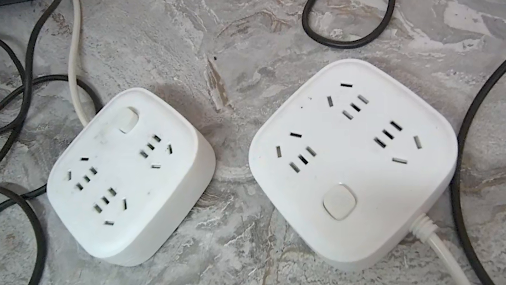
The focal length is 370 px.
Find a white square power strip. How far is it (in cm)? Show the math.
Pixel: (354, 148)
Opposite edges: (291, 225), (415, 94)
Span in the image = √((415 - 291)² + (225 - 94)²) = 180 px
Physical span ≈ 9.8 cm
Depth = focal length · physical span / span in the image = 370 · 9.8 / 180 = 20.1 cm
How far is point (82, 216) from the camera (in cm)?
23.9
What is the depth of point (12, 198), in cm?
29.5
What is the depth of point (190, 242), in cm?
24.5
